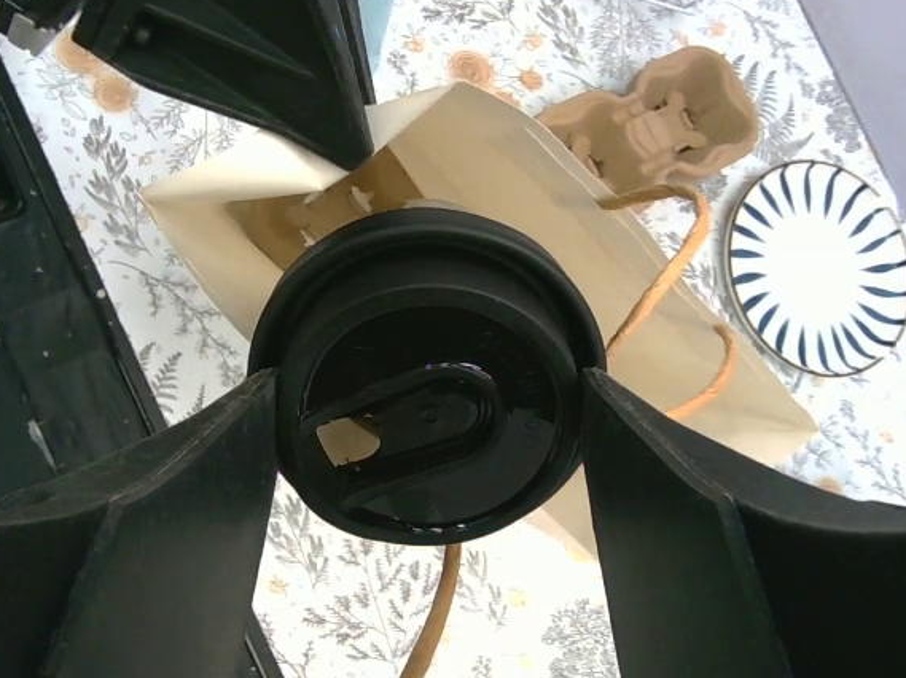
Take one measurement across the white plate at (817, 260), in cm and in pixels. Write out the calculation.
True size ≈ 20.1 cm
Edge pixels: (818, 161), (818, 373)
Size in pixels = 373 − 161 = 212 px
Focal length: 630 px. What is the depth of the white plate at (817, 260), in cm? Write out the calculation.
Distance from the camera = focal length × true size ÷ size in pixels = 630 × 20.1 ÷ 212 = 59.7 cm
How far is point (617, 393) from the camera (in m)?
0.124
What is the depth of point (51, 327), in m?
0.440
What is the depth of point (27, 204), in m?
0.448
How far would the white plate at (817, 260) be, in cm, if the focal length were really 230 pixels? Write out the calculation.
Distance from the camera = focal length × true size ÷ size in pixels = 230 × 20.1 ÷ 212 = 21.8 cm
